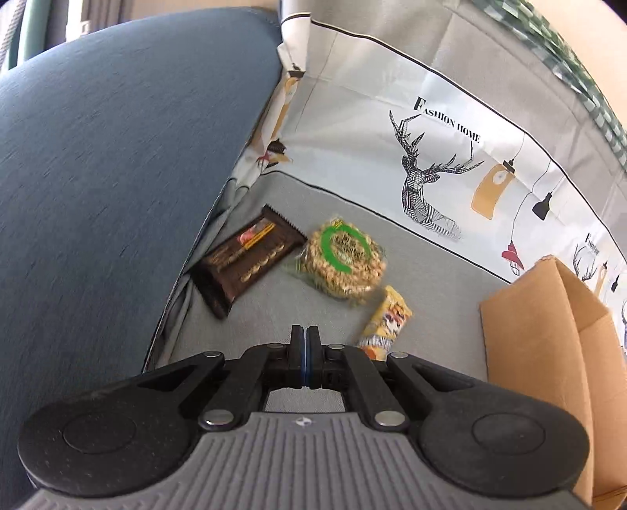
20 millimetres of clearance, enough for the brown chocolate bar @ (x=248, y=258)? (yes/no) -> no
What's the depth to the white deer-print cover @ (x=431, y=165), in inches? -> 17.2 inches
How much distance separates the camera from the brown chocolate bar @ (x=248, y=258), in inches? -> 9.8 inches
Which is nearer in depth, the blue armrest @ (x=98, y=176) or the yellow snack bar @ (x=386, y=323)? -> the blue armrest
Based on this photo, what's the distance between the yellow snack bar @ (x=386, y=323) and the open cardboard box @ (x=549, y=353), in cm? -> 19.1 centimetres
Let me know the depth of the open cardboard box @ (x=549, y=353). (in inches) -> 8.5 inches
